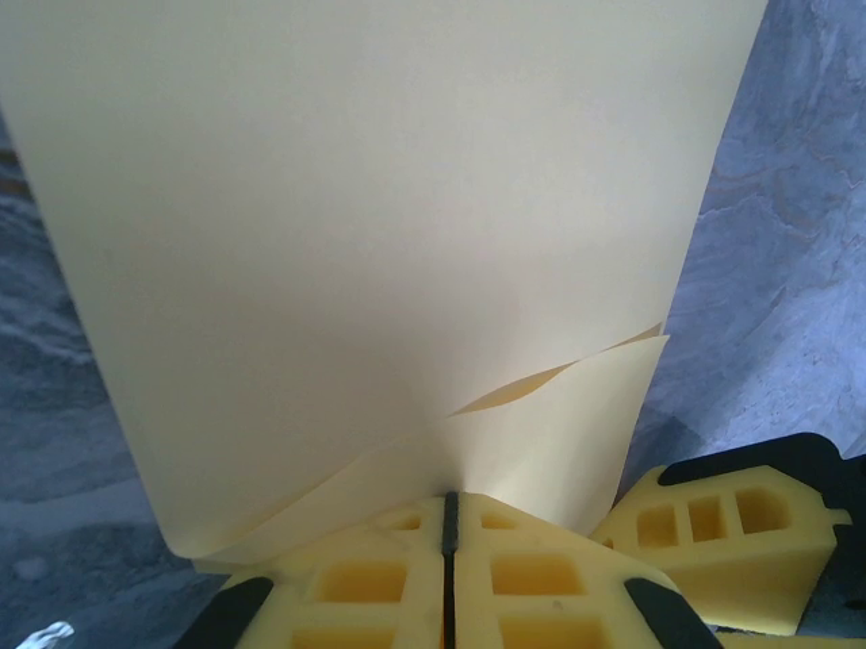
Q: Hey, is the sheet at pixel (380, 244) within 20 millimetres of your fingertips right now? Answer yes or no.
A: No.
